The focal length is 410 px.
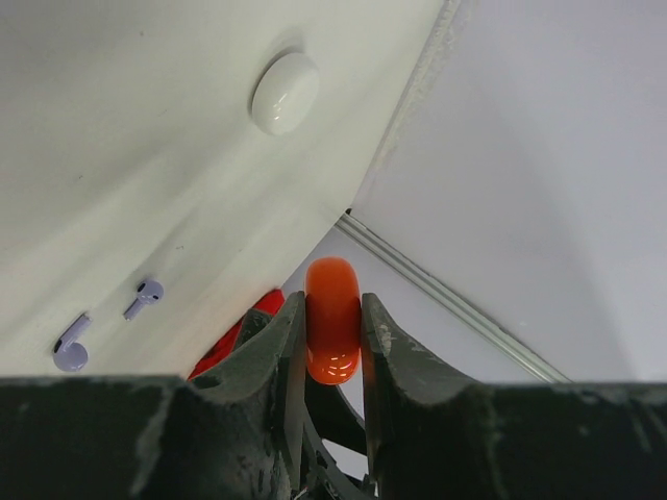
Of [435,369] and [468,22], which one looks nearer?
[435,369]

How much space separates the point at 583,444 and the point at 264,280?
57.9 cm

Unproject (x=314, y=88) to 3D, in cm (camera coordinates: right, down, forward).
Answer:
(-1.5, -9.5, 23.8)

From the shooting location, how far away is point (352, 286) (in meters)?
0.145

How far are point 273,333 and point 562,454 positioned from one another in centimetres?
8.1

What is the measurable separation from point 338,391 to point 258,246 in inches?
8.36

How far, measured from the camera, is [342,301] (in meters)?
0.140

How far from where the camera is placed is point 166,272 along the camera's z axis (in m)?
0.276

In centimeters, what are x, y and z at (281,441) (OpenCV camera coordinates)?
(-1.1, 3.8, 8.0)

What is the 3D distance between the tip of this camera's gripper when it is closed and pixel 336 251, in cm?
76.1

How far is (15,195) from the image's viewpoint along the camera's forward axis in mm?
132

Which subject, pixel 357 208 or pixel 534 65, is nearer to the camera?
pixel 534 65

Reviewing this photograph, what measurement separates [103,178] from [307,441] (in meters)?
0.146

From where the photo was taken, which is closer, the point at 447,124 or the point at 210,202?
the point at 210,202

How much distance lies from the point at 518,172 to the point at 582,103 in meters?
0.133

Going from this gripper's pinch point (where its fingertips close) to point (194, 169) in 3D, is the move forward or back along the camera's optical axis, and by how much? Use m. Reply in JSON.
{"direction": "forward", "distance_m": 0.070}

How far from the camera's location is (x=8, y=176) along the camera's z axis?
125 millimetres

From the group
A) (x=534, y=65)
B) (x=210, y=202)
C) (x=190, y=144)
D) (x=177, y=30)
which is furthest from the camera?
(x=534, y=65)

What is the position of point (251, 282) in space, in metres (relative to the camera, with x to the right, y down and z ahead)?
(-0.116, 0.044, 0.534)

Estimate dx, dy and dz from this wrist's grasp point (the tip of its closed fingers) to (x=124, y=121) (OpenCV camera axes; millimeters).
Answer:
(-79, -68, 3)

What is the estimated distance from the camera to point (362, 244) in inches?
36.07

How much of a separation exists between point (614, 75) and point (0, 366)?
1.743 feet

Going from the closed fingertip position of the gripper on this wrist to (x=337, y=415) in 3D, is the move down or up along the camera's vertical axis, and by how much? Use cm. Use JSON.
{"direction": "down", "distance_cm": 9.4}

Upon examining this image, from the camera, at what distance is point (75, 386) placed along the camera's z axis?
0.034 m

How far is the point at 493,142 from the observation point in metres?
0.550

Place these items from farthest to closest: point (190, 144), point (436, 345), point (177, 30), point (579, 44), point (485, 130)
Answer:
point (436, 345)
point (485, 130)
point (579, 44)
point (190, 144)
point (177, 30)

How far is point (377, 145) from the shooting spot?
68.0cm
